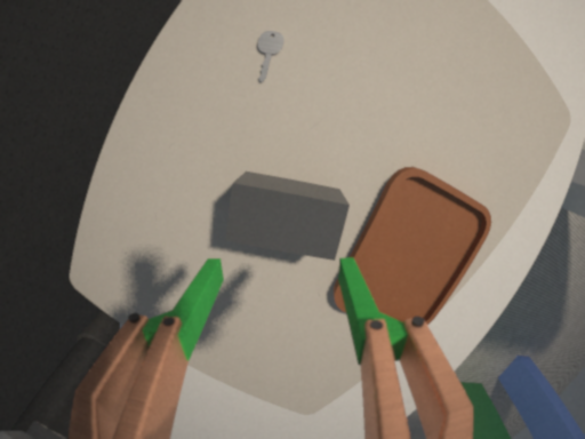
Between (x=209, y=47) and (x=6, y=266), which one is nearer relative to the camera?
(x=209, y=47)

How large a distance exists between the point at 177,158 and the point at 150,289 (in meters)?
0.165

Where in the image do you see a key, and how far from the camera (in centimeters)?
(270,48), 20.7 centimeters

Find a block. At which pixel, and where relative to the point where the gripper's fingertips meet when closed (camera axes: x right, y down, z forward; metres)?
[287, 215], offset (0.003, -0.029, 0.067)

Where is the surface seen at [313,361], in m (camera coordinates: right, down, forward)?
(0.028, 0.185, 0.326)

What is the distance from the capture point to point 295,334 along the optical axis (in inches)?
12.19

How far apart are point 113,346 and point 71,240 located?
0.759m

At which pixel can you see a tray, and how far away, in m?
(418, 245), 0.264 m

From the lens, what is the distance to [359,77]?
0.709 ft

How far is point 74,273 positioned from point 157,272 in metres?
0.150

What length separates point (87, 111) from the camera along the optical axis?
0.490m

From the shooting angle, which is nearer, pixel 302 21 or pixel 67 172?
pixel 302 21

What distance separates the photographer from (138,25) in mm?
508

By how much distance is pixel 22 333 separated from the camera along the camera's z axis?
40.7 centimetres

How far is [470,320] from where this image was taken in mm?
304

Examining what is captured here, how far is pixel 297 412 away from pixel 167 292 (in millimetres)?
285

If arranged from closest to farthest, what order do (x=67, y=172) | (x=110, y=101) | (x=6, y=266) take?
(x=6, y=266) < (x=67, y=172) < (x=110, y=101)

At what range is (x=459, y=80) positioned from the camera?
0.210 meters

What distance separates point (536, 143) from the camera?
0.223 meters

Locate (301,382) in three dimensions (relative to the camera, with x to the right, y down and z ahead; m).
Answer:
(0.012, 0.229, 0.342)
